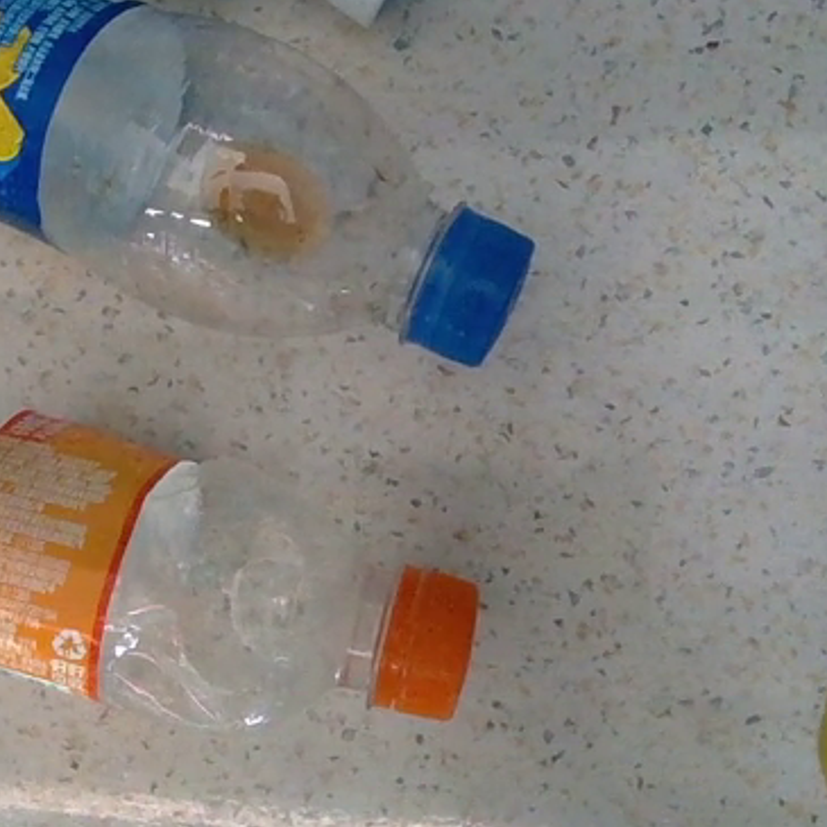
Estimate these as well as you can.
Looking at the picture, is the blue Pepsi bottle @ (91, 121) to the right or to the left of the fingertips?

Left

fingertips past the blue Pepsi bottle @ (91, 121) after moving the gripper 20 centimetres forward? (yes/no)

Yes

